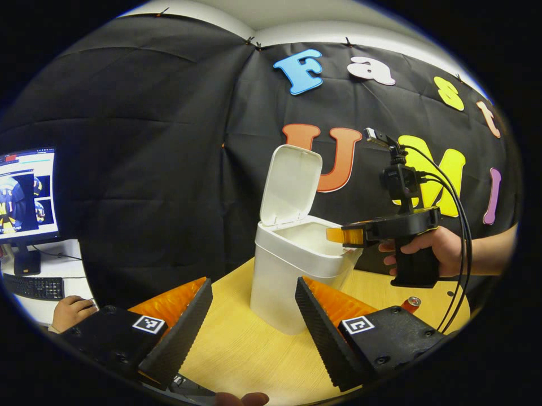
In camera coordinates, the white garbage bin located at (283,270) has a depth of 11.9 inches.
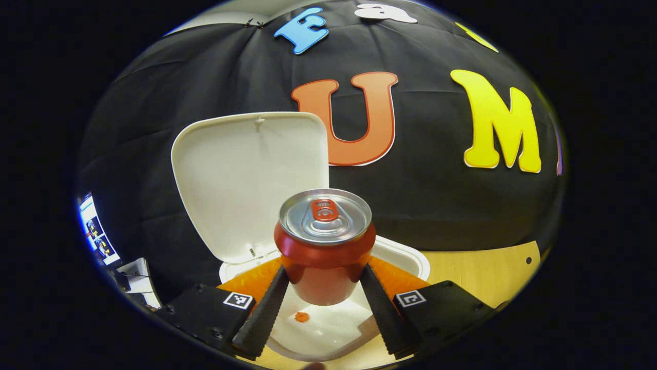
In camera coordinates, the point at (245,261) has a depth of 6.6 inches.
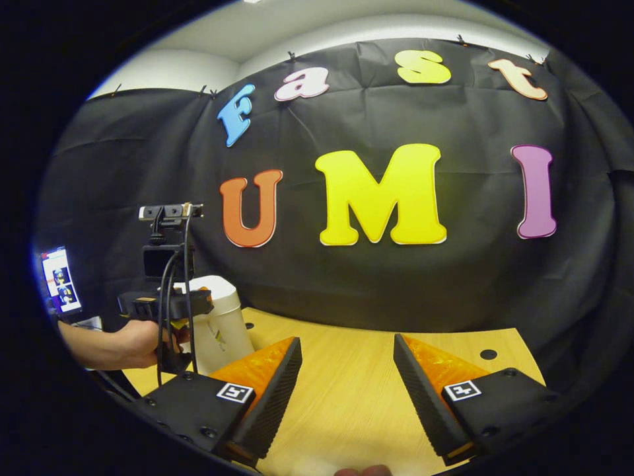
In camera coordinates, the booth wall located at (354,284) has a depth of 24.6 inches.
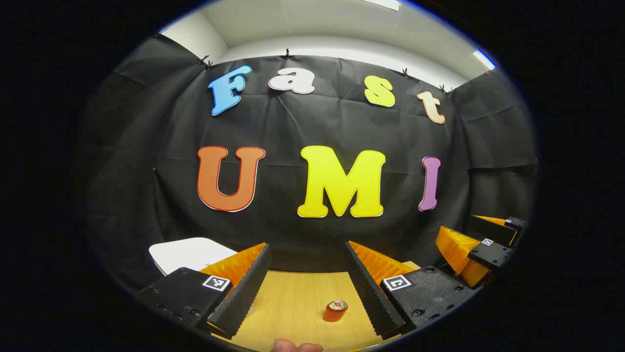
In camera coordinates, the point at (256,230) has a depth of 21.9 inches.
